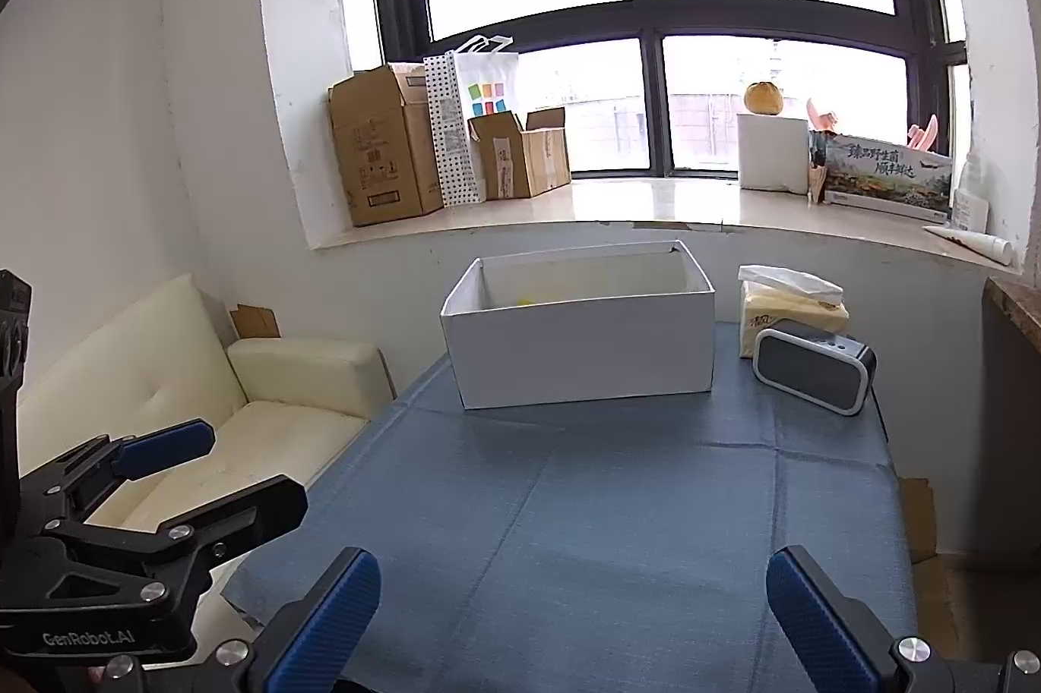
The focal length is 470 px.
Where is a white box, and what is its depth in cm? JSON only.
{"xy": [605, 322], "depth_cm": 46.3}
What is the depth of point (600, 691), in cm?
26.1
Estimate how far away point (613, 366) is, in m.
0.494
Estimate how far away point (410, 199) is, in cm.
96.7
